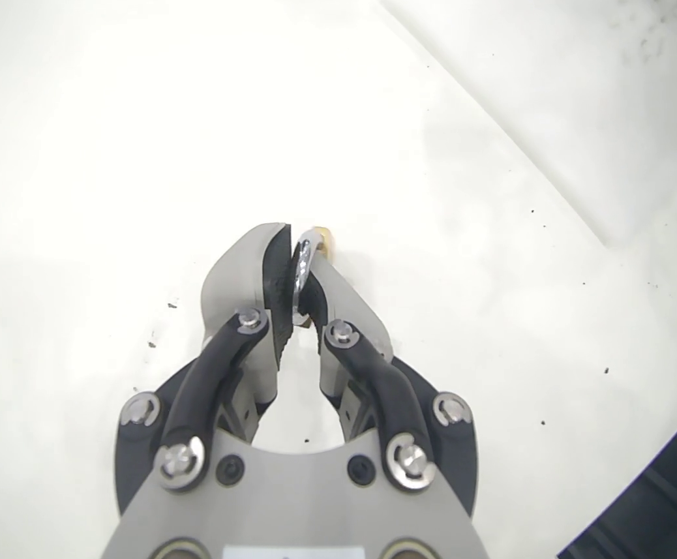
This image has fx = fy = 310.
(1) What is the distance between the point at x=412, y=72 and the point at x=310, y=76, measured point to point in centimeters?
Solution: 5.7
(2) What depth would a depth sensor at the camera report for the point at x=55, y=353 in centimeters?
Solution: 15.1
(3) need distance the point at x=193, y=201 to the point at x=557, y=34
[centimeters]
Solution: 23.2
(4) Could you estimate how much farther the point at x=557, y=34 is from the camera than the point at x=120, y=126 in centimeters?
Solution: 2.7
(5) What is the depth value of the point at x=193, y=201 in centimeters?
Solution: 15.6
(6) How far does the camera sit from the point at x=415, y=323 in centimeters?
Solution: 17.5
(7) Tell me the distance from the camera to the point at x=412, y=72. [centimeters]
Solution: 16.7
